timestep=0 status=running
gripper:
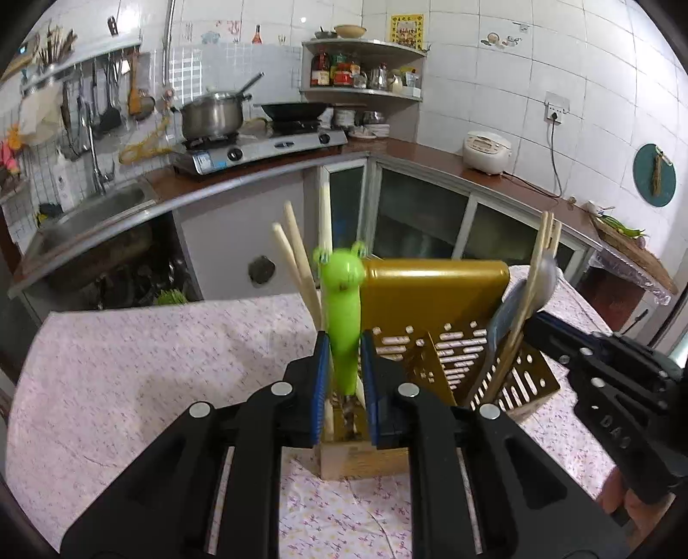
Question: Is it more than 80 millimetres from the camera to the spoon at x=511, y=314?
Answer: yes

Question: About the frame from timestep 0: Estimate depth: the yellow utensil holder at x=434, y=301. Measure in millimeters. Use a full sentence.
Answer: The yellow utensil holder at x=434, y=301 sits 157 millimetres from the camera.

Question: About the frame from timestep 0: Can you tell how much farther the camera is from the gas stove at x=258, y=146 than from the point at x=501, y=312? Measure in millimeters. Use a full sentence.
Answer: The difference in camera distance, the gas stove at x=258, y=146 minus the point at x=501, y=312, is 661 millimetres.

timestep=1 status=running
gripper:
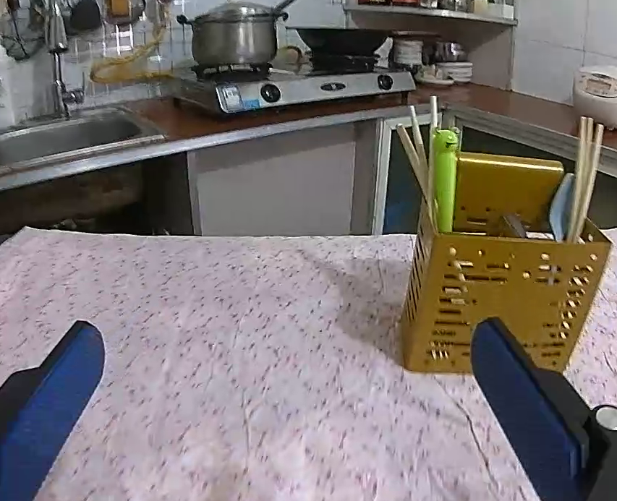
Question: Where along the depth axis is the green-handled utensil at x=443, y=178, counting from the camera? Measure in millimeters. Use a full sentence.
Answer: Relative to the camera, the green-handled utensil at x=443, y=178 sits at a depth of 330 millimetres.

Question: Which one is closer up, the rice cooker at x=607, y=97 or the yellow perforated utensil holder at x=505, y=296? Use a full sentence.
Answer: Of the rice cooker at x=607, y=97 and the yellow perforated utensil holder at x=505, y=296, nearest the camera position is the yellow perforated utensil holder.

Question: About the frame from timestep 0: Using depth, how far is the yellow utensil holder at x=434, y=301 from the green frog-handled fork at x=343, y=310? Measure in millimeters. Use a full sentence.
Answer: The 3D distance between the yellow utensil holder at x=434, y=301 and the green frog-handled fork at x=343, y=310 comes to 71 millimetres.

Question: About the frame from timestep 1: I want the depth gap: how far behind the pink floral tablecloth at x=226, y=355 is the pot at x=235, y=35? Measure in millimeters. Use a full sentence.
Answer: Relative to the pink floral tablecloth at x=226, y=355, the pot at x=235, y=35 is further back by 707 millimetres.

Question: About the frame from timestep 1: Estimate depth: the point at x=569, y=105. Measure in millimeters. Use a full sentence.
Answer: The range from the camera to the point at x=569, y=105 is 1544 millimetres.

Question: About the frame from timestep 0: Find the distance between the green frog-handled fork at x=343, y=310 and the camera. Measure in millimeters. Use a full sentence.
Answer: The photo places the green frog-handled fork at x=343, y=310 at a depth of 114 millimetres.

